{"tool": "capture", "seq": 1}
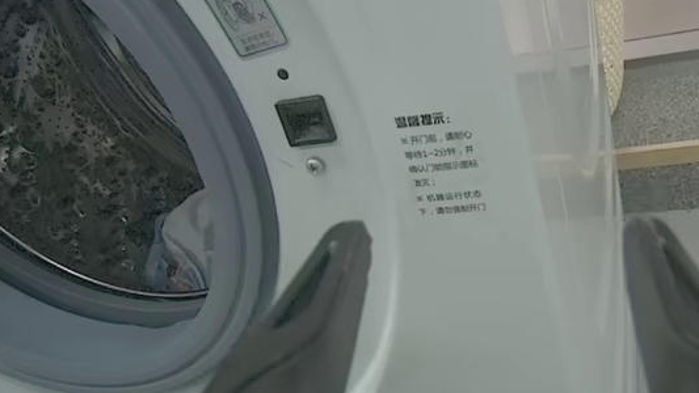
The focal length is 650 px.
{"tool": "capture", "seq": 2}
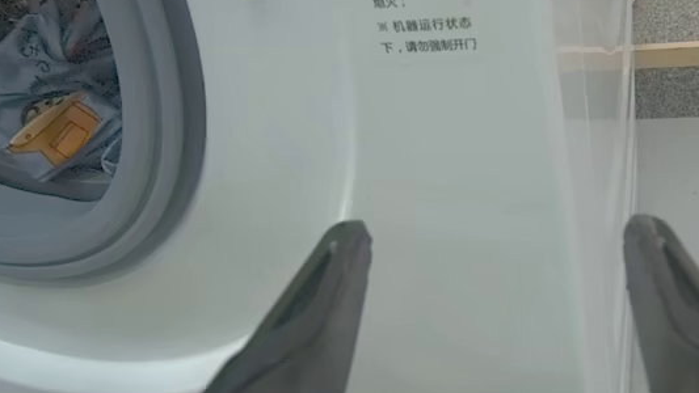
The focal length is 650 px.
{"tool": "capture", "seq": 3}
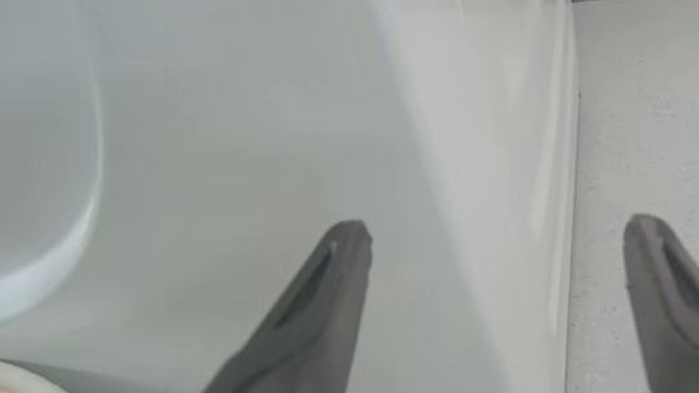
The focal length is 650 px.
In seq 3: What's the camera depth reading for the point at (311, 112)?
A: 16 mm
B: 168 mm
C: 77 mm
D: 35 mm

B

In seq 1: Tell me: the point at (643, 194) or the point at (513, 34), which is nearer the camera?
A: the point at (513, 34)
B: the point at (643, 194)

A

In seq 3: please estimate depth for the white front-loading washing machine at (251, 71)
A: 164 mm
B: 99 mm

A

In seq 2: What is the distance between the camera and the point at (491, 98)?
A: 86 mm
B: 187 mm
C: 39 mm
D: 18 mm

B

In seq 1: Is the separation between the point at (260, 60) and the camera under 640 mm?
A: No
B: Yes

B

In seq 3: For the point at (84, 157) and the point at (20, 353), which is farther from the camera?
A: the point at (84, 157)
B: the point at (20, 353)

B

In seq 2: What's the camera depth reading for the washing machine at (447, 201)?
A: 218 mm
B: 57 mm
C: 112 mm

A

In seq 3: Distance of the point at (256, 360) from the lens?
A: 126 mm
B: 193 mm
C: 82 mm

C

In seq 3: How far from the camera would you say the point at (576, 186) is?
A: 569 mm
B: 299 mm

A

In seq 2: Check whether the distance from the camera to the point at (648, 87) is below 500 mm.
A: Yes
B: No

B

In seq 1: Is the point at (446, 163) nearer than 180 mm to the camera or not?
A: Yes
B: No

B

